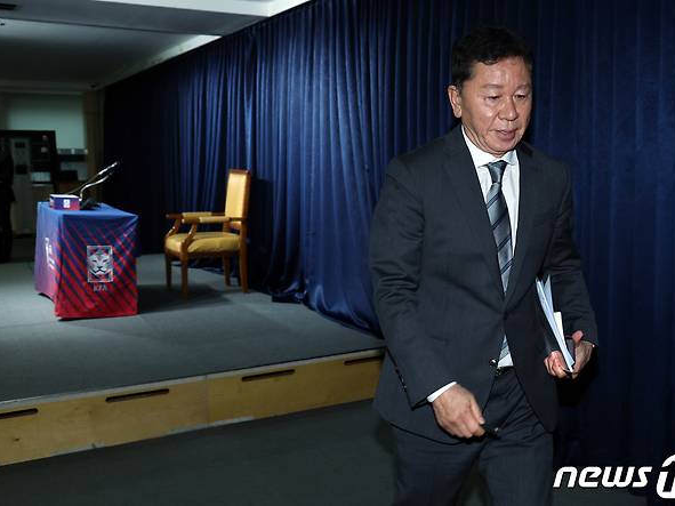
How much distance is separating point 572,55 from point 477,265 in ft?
6.01

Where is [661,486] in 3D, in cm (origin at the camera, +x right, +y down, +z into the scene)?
(112, 80, 259)

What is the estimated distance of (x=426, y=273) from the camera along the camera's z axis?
138 centimetres

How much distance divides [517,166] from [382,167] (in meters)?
2.95

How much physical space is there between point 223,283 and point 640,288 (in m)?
4.15

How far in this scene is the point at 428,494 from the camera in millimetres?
1430

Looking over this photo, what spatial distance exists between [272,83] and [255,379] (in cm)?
307

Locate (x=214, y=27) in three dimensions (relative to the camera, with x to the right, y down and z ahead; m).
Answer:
(-1.03, -1.88, 6.25)

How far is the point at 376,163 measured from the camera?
4.47 metres

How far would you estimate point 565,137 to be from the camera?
2.92m

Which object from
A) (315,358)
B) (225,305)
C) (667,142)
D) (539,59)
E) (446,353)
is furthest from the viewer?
(225,305)

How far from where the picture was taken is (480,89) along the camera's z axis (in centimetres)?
134

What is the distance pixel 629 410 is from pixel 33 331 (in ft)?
11.0

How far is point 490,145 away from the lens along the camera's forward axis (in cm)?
138

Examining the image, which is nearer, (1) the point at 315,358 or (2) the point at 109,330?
(1) the point at 315,358

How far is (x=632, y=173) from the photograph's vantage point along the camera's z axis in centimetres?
265

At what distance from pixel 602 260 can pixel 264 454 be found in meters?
1.54

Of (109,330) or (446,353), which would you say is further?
(109,330)

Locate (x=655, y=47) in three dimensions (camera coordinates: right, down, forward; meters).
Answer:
(1.07, -0.69, 2.53)

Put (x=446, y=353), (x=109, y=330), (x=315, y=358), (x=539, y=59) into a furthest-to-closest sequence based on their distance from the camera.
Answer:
(x=109, y=330), (x=315, y=358), (x=539, y=59), (x=446, y=353)

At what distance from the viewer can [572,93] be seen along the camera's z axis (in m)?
2.88

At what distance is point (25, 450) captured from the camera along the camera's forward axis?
3060mm

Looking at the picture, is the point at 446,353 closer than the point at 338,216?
Yes
